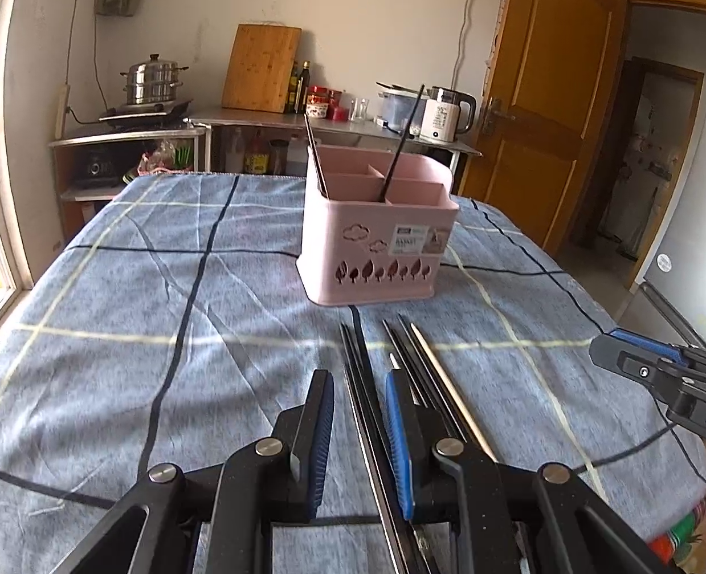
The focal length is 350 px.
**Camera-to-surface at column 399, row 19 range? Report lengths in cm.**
134.7 cm

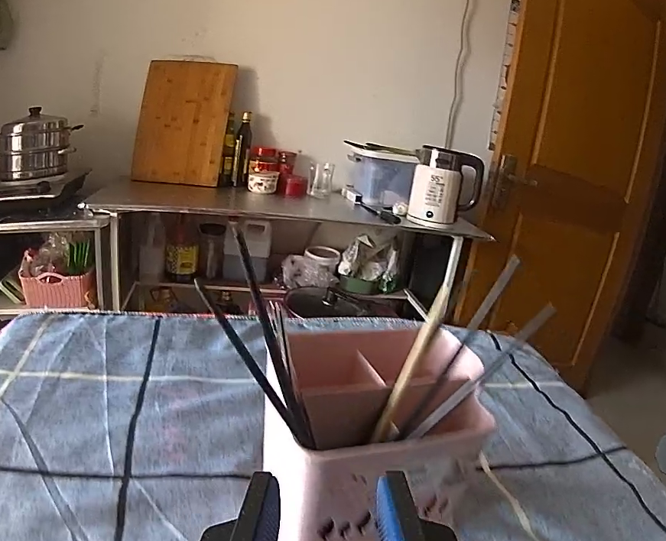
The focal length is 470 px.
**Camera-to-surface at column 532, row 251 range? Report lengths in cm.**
159.2 cm

